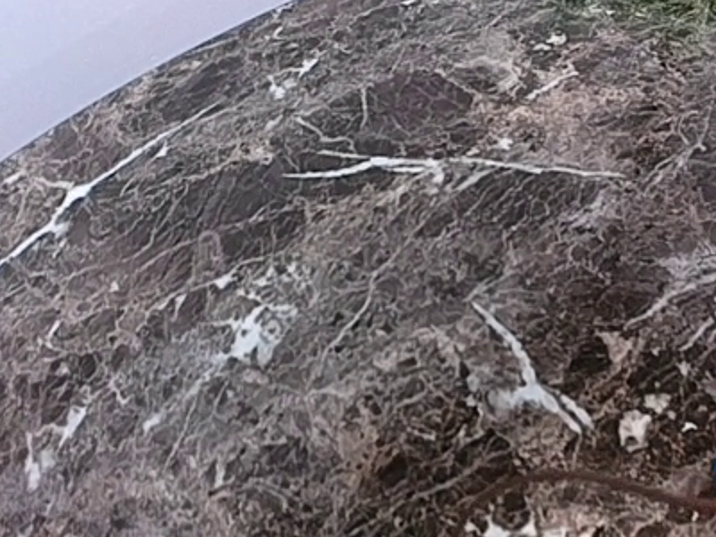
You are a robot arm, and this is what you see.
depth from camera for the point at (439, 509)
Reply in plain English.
That's 0.203 metres.
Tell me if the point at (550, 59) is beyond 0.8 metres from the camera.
No
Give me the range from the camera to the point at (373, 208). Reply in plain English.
Around 0.292 metres.
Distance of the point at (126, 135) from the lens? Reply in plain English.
I'd say 0.363 metres.
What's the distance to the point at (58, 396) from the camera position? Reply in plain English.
That's 0.256 metres.
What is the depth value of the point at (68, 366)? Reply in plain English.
Approximately 0.266 metres.
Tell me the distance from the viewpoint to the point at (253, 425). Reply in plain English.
The point at (253, 425) sits about 0.234 metres away.
